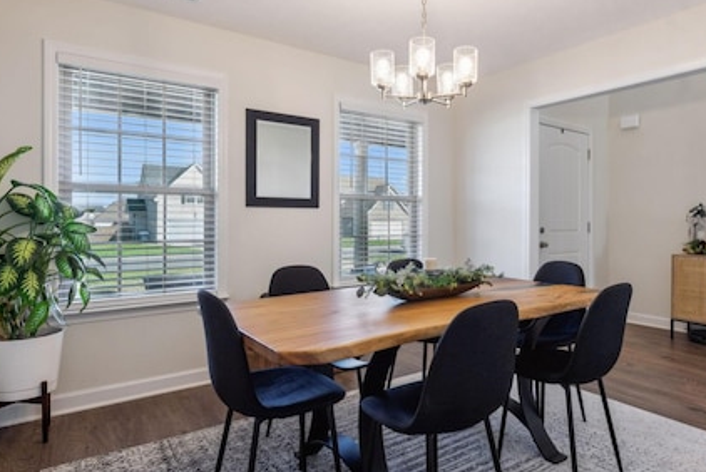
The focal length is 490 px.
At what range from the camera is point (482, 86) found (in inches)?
187

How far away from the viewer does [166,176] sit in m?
3.64

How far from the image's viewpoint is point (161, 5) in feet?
11.2

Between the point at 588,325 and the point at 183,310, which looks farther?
the point at 183,310

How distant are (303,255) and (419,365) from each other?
1323mm

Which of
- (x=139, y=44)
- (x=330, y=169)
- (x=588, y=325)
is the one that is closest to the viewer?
(x=588, y=325)

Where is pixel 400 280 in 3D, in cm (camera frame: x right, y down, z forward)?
(23, 21, 228)

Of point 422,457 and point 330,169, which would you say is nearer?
point 422,457

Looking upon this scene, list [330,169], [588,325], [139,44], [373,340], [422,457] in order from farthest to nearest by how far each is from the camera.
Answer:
[330,169] > [139,44] > [422,457] > [588,325] > [373,340]

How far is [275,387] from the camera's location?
213 cm

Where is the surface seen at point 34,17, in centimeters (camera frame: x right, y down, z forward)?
(-191, -133, 317)

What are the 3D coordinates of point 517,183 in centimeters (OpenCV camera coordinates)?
(152, -48, 436)

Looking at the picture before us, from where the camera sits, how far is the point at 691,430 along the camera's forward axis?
2.57 m

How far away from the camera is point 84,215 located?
11.0ft

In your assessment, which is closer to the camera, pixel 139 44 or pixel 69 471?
pixel 69 471

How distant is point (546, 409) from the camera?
2989 millimetres

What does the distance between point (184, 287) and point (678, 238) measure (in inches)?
189

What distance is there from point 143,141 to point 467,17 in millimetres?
2421

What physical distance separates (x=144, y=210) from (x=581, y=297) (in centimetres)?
289

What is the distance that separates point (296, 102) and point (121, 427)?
2.63 m

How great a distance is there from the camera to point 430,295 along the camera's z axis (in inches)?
92.5

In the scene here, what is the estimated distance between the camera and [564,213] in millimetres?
5072

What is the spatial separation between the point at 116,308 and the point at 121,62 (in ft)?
5.34
